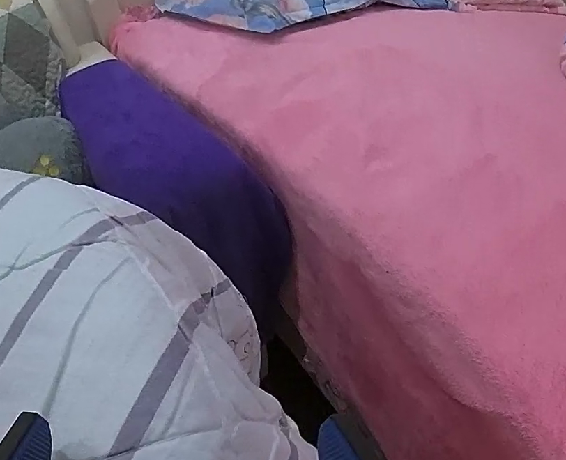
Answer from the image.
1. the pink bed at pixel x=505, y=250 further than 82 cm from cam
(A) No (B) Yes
A
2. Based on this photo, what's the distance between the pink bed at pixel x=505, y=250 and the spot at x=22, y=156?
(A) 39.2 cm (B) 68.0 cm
B
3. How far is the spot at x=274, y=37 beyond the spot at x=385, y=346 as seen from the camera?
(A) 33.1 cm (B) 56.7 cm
A
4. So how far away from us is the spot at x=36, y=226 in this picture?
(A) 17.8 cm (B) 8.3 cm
A
